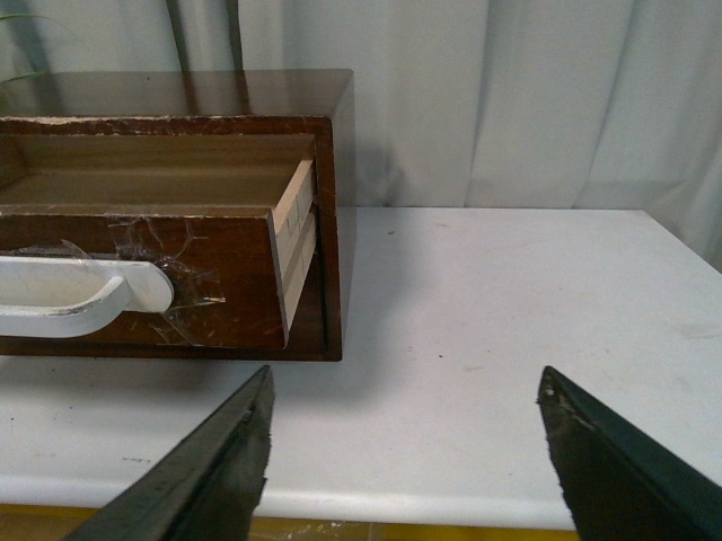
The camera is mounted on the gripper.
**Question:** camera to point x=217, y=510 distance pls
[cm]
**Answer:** 7.1 centimetres

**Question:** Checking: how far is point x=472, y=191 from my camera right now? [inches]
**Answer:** 25.4 inches

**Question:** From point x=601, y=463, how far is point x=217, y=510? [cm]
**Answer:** 6.5 centimetres

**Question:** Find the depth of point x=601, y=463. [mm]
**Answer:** 78 millimetres

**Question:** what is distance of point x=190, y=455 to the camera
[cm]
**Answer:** 7.1 centimetres

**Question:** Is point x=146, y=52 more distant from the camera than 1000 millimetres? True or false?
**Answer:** false

